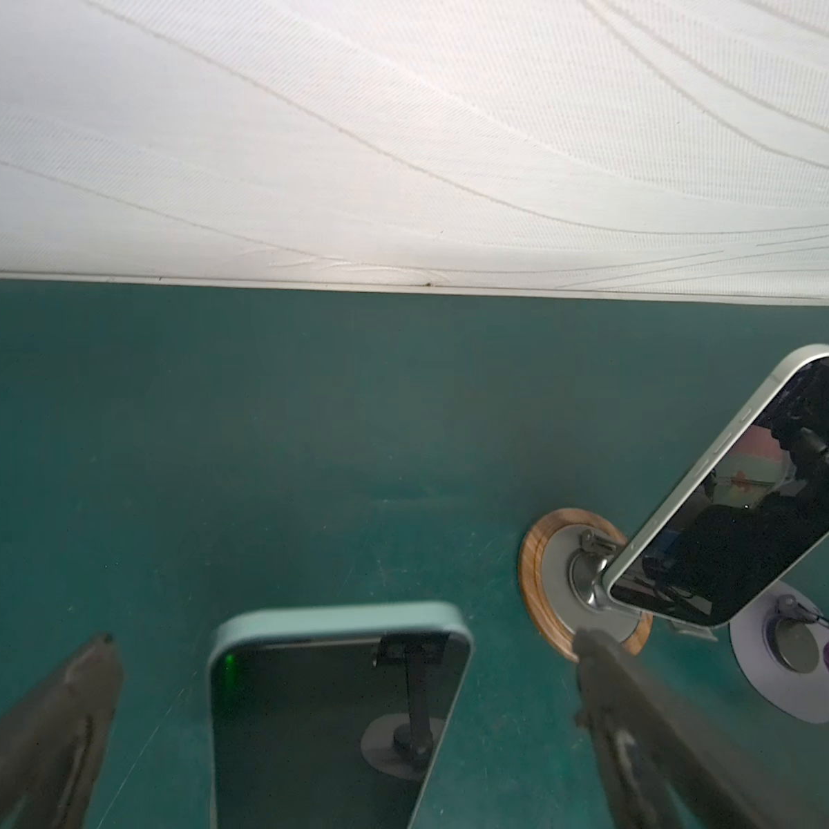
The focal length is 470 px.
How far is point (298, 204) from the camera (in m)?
0.336
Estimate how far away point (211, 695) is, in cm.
11.9
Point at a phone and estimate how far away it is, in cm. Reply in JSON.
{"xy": [334, 686], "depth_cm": 12.3}
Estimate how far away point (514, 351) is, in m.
0.394
